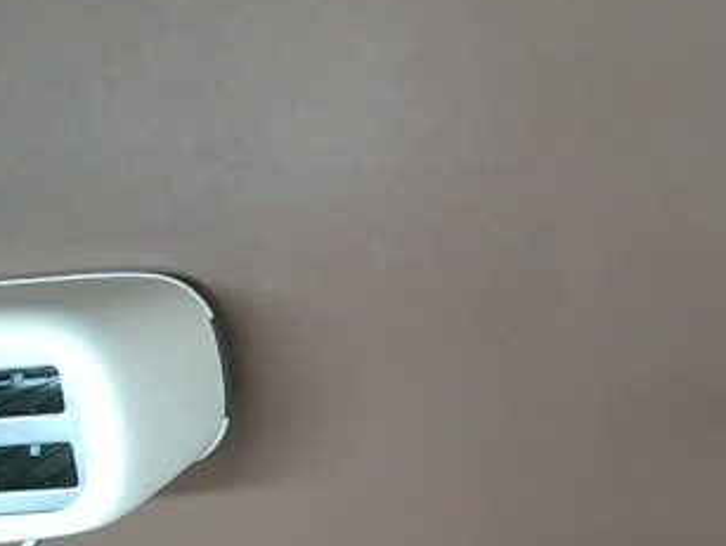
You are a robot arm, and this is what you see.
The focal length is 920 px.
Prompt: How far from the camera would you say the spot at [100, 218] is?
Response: 66.8 centimeters.

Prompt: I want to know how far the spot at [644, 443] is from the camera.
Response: 61.1 centimeters.

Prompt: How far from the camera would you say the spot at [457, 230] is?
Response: 62.0 centimeters.

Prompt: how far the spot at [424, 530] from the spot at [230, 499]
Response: 14.2 centimeters.

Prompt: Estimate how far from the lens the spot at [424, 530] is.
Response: 64.9 centimeters.

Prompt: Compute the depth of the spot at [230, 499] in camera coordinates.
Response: 67.5 centimeters.

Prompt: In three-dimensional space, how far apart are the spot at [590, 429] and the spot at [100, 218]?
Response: 36.5 centimeters.

